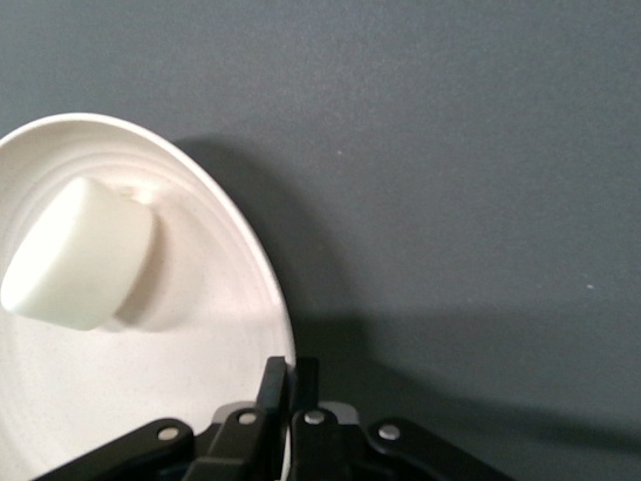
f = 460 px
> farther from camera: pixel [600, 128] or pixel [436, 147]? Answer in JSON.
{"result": "pixel [436, 147]"}
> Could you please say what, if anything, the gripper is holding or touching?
The gripper's fingertips are at the rim of the pale plate and appear to be pinching it.
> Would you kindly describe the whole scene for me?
A pale, round plate with a raised rim sits at the left on a plain grey surface, with a smooth white block-like object resting on it. Black gripper fingers with metal screws reach in from the bottom edge near the plate's rim, and soft shadows fall across the surface to the right.
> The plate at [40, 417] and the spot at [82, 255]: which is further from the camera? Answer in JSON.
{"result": "plate"}
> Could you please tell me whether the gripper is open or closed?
It looks closed, or nearly so.
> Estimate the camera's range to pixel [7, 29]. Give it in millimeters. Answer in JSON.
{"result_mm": 254}
